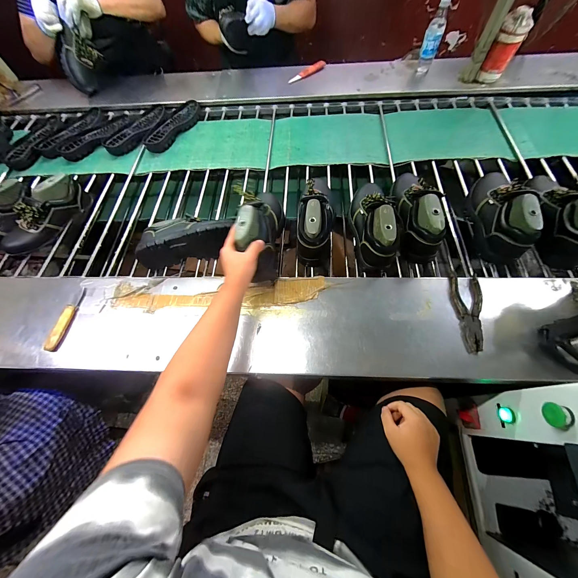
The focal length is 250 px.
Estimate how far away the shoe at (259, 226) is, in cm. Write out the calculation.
Opposite edges: (261, 193), (259, 283)
Physical span parallel to the image plane ≈ 21.9 cm
Apparent span = √((261 − 259)² + (283 − 193)²) = 90 px
Distance from the camera = focal length × physical span / apparent span = 250 × 21.9 / 90 = 60.8 cm
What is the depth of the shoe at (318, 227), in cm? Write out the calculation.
Opposite edges: (319, 178), (311, 267)
Physical span parallel to the image plane ≈ 24.9 cm
Apparent span = √((319 − 311)² + (267 − 178)²) = 89 px
Distance from the camera = focal length × physical span / apparent span = 250 × 24.9 / 89 = 69.9 cm
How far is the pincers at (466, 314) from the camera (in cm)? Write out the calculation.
Opposite edges: (471, 276), (474, 354)
Physical span parallel to the image plane ≈ 17.8 cm
Apparent span = √((474 − 471)² + (354 − 276)²) = 78 px
Distance from the camera = focal length × physical span / apparent span = 250 × 17.8 / 78 = 57.1 cm
